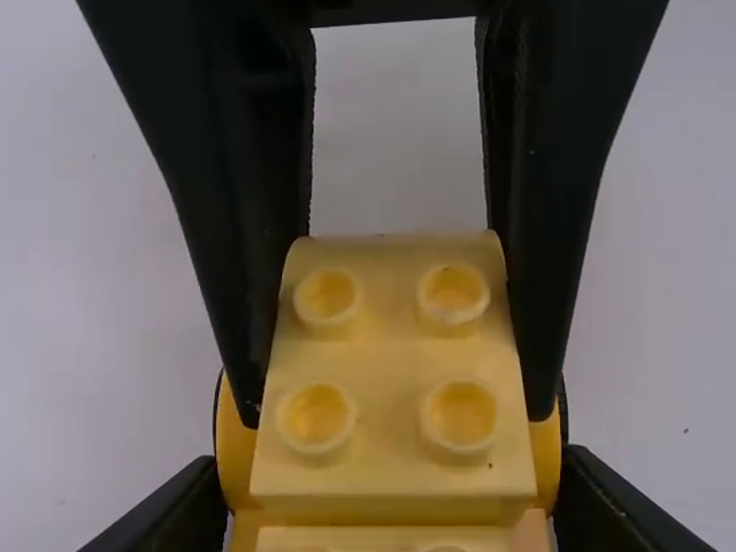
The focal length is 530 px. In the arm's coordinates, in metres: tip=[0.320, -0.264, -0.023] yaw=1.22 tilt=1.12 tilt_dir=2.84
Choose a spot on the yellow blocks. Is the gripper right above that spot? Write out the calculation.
Yellow blocks: pixel (392, 426)
Where the gripper would land: (386, 481)
Offset right in the picture ≈ 0.005 m
Offset up in the picture ≈ -0.004 m
Picture right, in the arm's axes = (cos(yaw), sin(yaw)) = (cos(1.22), sin(1.22)) = (0.344, 0.939)
Picture up, in the arm's axes = (-sin(yaw), cos(yaw)) = (-0.939, 0.344)
Move = offset right × picture right + offset up × picture up = 0.005 × (0.344, 0.939) + (-0.004) × (-0.939, 0.344) = (0.005, 0.003) m
New position = tip + move = (0.320, -0.264) + (0.005, 0.003) = (0.325, -0.261) m
Length of the move = √(0.005² + 0.003²) = 0.006 m
Lined up (within 0.02 m)? 0.006 < 0.02, so yes
